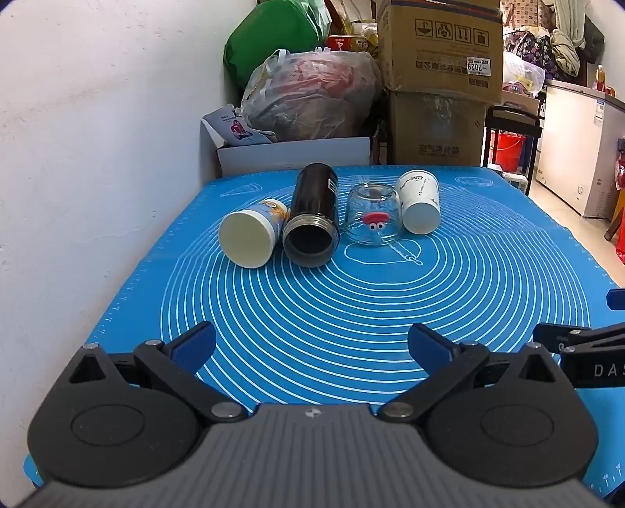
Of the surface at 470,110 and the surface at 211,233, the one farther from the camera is the surface at 470,110.
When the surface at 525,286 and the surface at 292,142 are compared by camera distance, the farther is the surface at 292,142.
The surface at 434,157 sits 65.5 cm from the camera.
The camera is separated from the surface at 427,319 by 25.0 cm.
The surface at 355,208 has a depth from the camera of 35.5 cm.
